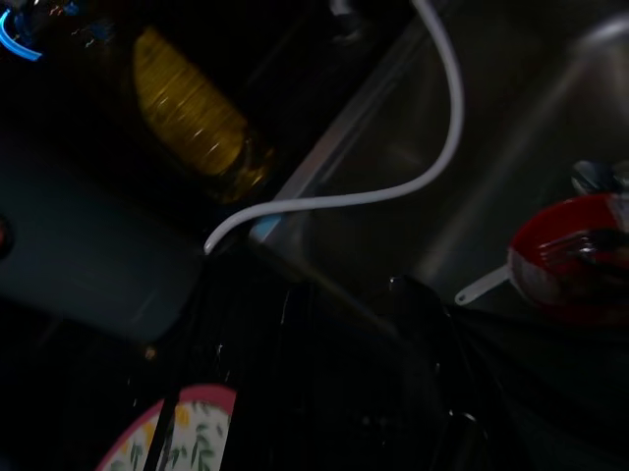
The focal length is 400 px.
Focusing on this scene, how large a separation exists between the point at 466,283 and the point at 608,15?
36.5 cm

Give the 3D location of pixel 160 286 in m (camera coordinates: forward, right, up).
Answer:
(0.334, -0.132, -0.047)

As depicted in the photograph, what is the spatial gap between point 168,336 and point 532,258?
34.1cm

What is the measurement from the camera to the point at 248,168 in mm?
414

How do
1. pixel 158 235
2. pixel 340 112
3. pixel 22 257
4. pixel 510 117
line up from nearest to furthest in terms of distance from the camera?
pixel 22 257 → pixel 158 235 → pixel 340 112 → pixel 510 117

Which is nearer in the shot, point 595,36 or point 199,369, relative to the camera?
point 199,369

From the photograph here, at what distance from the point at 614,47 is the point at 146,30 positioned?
1.719 ft

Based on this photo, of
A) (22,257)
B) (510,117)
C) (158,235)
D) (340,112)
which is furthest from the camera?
(510,117)

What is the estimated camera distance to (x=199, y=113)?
1.238ft

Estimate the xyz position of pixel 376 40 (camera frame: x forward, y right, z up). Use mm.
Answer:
(435, 64, 207)

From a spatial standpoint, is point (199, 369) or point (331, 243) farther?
point (331, 243)

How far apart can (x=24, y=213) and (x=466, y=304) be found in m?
0.40

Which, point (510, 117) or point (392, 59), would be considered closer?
point (392, 59)

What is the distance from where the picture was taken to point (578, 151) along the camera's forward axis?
1.483 feet

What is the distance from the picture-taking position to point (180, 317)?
0.35 meters

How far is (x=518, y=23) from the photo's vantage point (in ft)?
1.53

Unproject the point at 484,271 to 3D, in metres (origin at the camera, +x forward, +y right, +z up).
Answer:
(0.429, 0.178, -0.044)

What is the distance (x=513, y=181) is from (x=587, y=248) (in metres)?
0.13

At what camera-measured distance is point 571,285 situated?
36.3 centimetres

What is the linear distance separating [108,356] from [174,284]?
0.13m

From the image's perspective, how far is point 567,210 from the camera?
1.180 ft

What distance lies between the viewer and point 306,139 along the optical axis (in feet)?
1.35

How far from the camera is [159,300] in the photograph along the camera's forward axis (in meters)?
0.34
